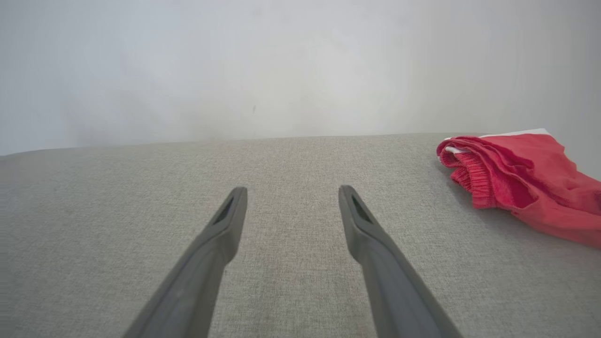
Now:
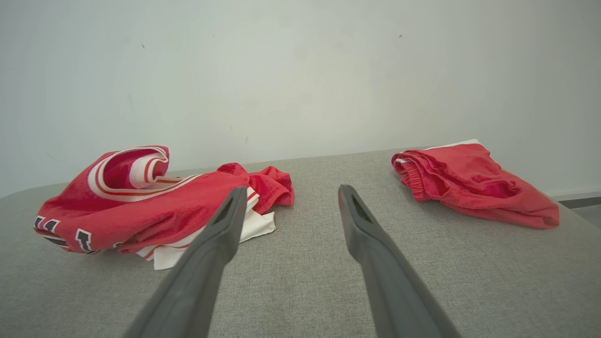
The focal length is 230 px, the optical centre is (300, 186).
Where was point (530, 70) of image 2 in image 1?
[599, 51]
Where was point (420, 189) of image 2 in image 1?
[485, 193]
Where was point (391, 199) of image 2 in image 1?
[437, 200]
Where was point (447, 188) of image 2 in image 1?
[533, 198]
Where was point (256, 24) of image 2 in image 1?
out of view
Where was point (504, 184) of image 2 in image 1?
[598, 195]
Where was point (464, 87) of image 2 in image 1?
[520, 64]
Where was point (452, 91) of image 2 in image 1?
[506, 67]
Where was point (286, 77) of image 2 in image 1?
[306, 36]
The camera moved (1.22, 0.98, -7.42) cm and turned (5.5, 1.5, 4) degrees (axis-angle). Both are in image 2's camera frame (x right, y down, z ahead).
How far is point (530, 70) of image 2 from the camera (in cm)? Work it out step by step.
Same point in image 1: (599, 51)
Lens distortion: too large to triangulate
Depth ≈ 50.8 cm
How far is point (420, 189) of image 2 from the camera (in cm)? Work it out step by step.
Same point in image 1: (485, 193)
Lens distortion: small
Without the rotation = (485, 193) rotated by (-5.5, -1.5, -4) degrees = (477, 202)
Parallax in x = 477 - 420 = 57 px
Pixels from centre = 477 - 300 = 177 px
Depth = (focal length * move right - pixels from centre * move ahead) / parallax = (230 * 1.22 - 177 * (-7.42)) / 57 = (280.6 - (-1313.34)) / 57 = 1593.94 / 57 = 28.0 cm
